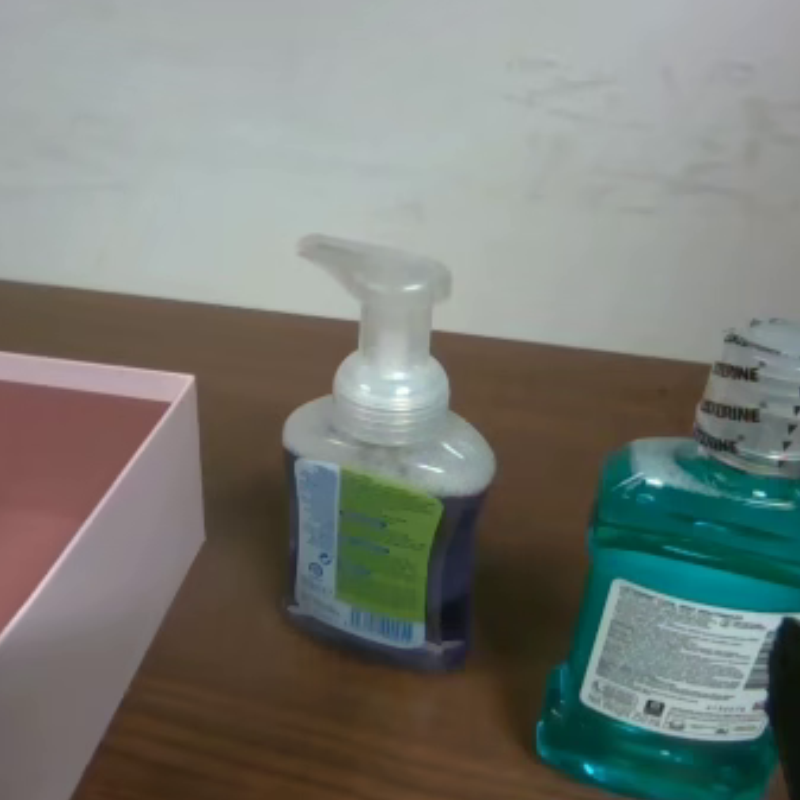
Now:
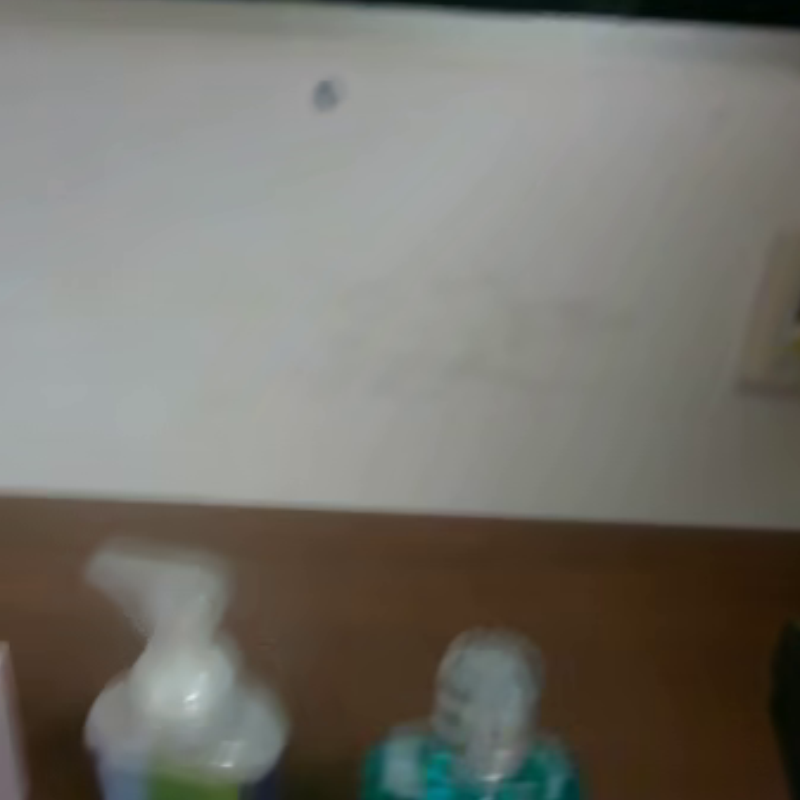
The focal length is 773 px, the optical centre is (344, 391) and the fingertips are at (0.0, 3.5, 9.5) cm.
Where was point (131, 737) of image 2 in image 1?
[332, 431]
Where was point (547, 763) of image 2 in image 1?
out of view
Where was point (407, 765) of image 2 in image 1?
[658, 462]
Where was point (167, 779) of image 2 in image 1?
[369, 479]
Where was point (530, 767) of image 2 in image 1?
out of view
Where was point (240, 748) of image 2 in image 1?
[453, 457]
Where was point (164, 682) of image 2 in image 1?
[375, 370]
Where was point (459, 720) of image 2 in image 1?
[736, 408]
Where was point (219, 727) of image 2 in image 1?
[431, 431]
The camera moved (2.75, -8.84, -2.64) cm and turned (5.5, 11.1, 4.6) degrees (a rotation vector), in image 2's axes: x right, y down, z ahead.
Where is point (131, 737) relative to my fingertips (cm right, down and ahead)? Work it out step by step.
Same point in image 1: (332, 431)
Lens distortion: small
With the camera's turn undone = (332, 431) rotated by (-5.5, -11.1, -4.6) degrees = (185, 515)
Disparity in y = 515 − 737 = -222 px
Pixels from centre = 515 − 391 = 124 px
Depth = (focal length × move down − pixels from centre × move ahead) / disparity = (773 × (-8.84) − 124 × (-2.64)) / (-222) = (-6833.32 − (-327.36)) / (-222) = -6505.96 / (-222) = 29.3 cm
Right of the camera = (x − centre x) × depth / focal length = (131 − 344) × 29.3 / 773 = -8.1 cm
Down from the camera = (y − centre y) × depth / focal length = (737 − 391) × 29.3 / 773 = 13.1 cm
From the fingertips = (right, down, depth) − fingertips = (-8.1, 13.1, 29.3) − (0.0, 3.5, 9.5) = (-8.1, 9.6, 19.8) cm
Between the fingers? no
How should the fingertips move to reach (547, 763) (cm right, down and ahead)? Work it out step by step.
Same point in image 1: out of view, so can't triangulate
Estimated depth ≈ 26.1 cm
Right of the camera = (x − centre x) × depth / focal length = (547 − 344) × 26.1 / 773 = 6.9 cm
Down from the camera = (y − centre y) × depth / focal length = (763 − 391) × 26.1 / 773 = 12.6 cm
From the fingertips = (right, down, depth) − fingertips = (6.9, 12.6, 26.1) − (0.0, 3.5, 9.5) = (6.9, 9.1, 16.6) cm
Between the fingers? no
